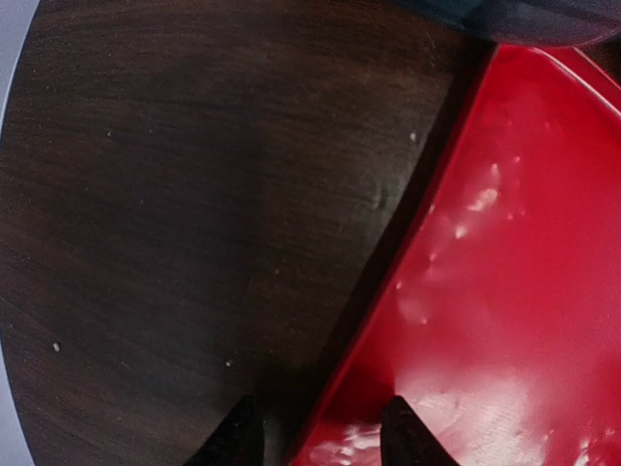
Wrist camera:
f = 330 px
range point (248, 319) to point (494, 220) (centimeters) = 7.8
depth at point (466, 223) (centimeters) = 8.6
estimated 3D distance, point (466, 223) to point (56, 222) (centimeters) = 13.2
